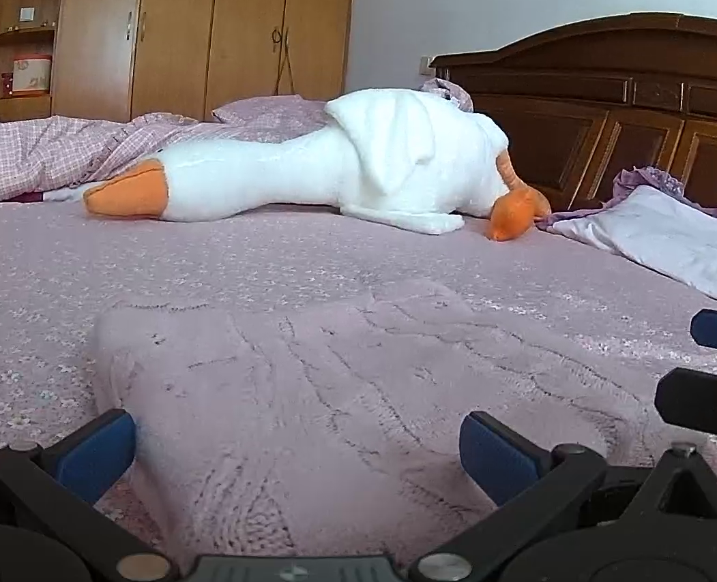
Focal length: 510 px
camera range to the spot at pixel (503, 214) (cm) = 83.4
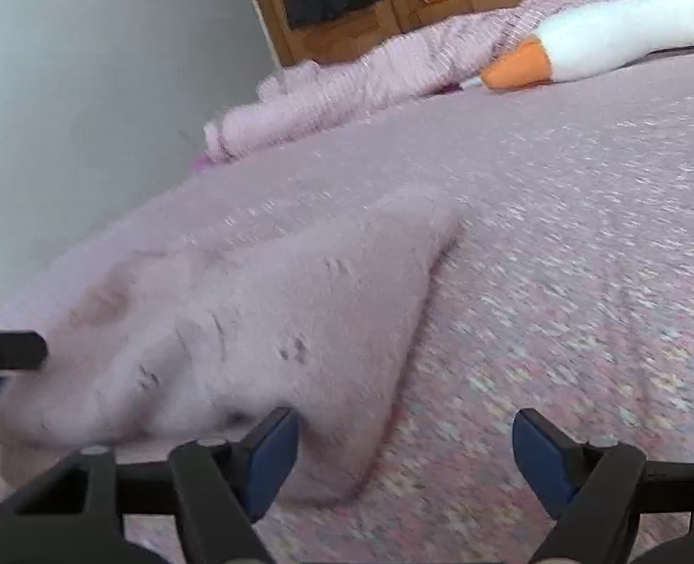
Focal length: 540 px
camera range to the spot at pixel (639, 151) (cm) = 38.5
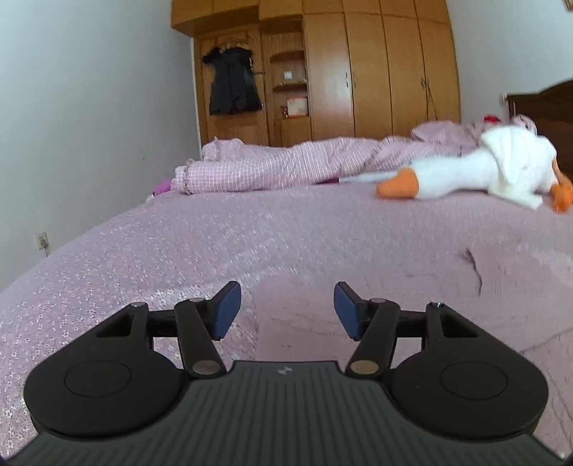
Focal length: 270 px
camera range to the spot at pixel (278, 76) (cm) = 289.6
